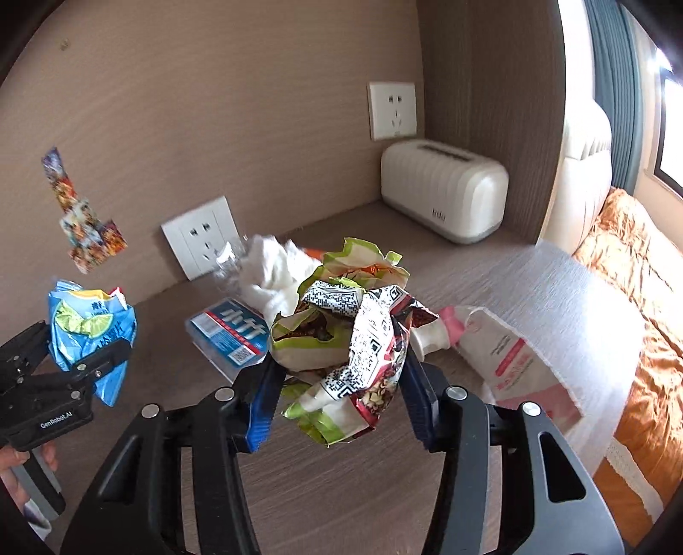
[request] From where this photo was taken, how far away is the spot at pixel (469, 377)?
[reply] 175 millimeters
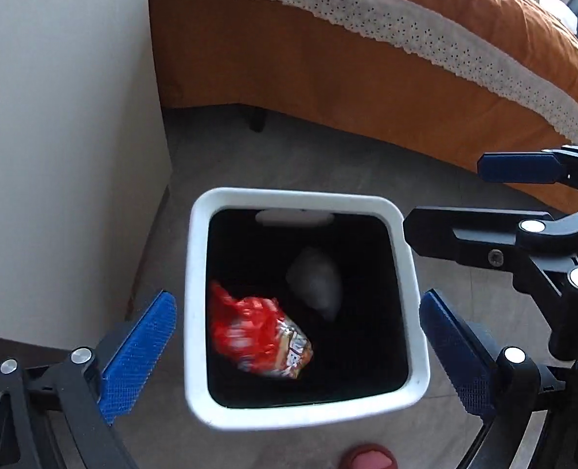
[request] From where this photo was taken, how far away is the spot at pixel (253, 39)?
[reply] 387 millimeters
